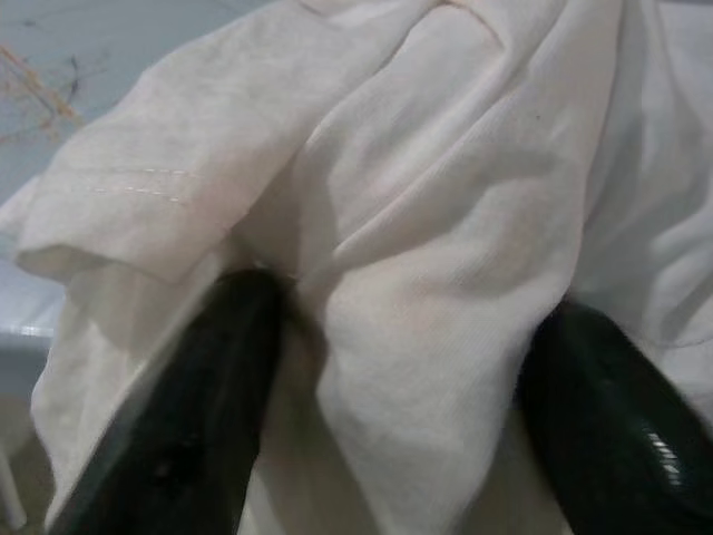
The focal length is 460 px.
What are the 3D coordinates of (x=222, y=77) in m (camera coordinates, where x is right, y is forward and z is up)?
(-0.031, 0.098, 0.042)

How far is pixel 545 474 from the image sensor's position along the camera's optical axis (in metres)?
0.076

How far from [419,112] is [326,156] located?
2.0 centimetres

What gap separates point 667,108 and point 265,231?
3.67 inches

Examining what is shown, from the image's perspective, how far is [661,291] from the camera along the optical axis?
93 millimetres

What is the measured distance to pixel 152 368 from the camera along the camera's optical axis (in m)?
0.068

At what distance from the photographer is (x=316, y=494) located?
83mm

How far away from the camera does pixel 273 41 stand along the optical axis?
109 millimetres

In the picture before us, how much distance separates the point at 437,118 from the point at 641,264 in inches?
2.08

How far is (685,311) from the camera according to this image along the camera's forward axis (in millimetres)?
93

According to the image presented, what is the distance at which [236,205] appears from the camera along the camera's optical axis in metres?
0.082

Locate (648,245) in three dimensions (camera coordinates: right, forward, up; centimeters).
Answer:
(6.0, 9.5, 0.5)

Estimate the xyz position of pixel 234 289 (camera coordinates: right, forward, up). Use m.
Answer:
(-0.023, 0.081, -0.004)

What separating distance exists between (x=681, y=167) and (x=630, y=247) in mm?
23

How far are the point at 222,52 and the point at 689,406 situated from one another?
0.372 feet

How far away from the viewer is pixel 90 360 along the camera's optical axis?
0.333ft

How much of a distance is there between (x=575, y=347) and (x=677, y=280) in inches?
1.66

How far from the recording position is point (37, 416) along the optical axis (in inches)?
4.19
